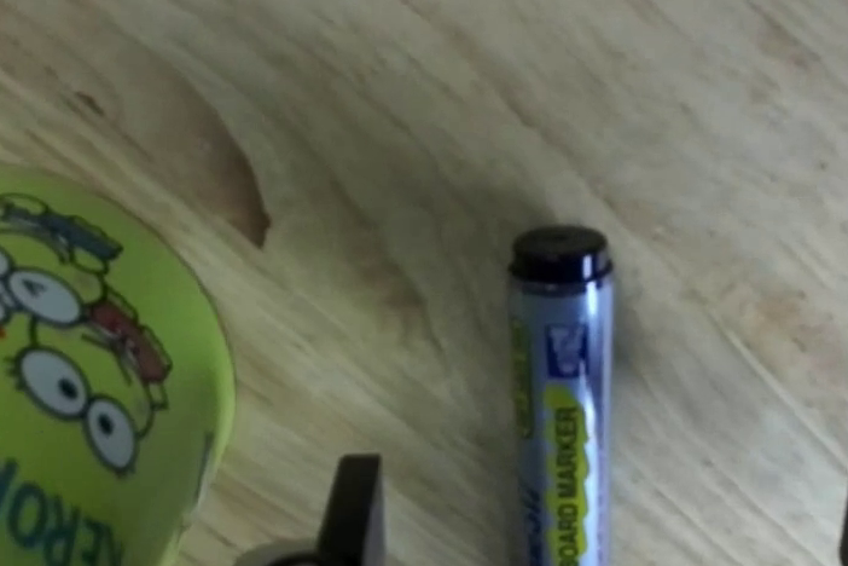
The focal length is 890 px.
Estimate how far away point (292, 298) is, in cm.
17.1
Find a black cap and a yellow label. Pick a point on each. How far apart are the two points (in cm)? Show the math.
Black cap: pixel (559, 250), depth ≈ 14.9 cm
Yellow label: pixel (564, 410), depth ≈ 15.9 cm
Gap across the image ≈ 2.7 cm
Depth gap = 15.9 - 14.9 = 1.0 cm
Total distance = sqrt(gap across the image^2 + depth gap^2) = sqrt(2.7^2 + 1.0^2) = 2.9 cm
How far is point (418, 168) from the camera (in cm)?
15.9
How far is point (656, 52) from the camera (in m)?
0.148
